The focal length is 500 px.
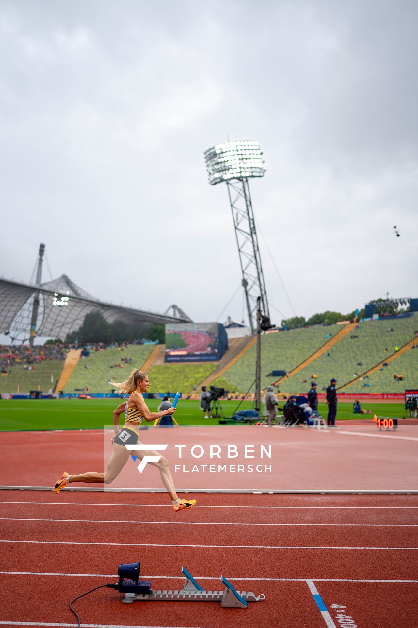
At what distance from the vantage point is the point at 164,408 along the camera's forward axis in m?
17.0

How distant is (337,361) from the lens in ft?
194

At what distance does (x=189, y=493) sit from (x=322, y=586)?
424 centimetres

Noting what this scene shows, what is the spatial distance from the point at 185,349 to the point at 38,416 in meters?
49.2

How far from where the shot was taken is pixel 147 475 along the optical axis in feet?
33.3

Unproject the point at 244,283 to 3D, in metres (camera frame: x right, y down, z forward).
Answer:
(4.71, -4.05, 67.56)

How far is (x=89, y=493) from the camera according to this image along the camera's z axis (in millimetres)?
8273

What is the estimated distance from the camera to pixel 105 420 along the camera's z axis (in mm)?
25391

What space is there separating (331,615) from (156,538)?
2.47 m

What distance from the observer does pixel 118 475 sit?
1026cm

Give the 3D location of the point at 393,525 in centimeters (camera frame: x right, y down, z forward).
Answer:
(228, 261, 623)

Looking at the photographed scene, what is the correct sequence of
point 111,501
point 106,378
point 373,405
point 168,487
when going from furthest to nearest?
point 106,378 > point 373,405 > point 111,501 > point 168,487

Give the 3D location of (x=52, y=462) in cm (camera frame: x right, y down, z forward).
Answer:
(-357, 339, 1150)

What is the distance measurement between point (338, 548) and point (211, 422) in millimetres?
18138

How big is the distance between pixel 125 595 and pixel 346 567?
6.76ft

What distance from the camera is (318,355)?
63219 mm

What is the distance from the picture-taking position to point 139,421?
5938 mm

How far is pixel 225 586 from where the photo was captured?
423cm

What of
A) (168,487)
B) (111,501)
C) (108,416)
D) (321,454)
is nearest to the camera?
(168,487)

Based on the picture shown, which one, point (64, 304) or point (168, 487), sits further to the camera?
point (64, 304)

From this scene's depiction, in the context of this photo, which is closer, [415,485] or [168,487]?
[168,487]

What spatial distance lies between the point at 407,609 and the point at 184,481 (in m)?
5.93

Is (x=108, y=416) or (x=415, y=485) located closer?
(x=415, y=485)
